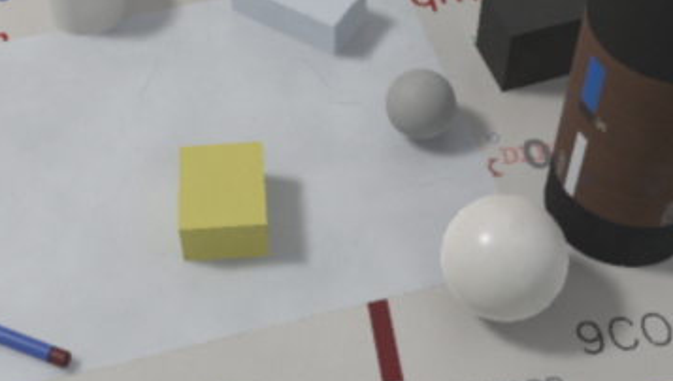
the spot at pixel (528, 138) vs the spot at pixel (655, 89) nearer camera:
spot at pixel (655, 89)
viewer distance to the spot at pixel (566, 40) (inches):
29
the spot at pixel (451, 283) depth estimate (inches):
25
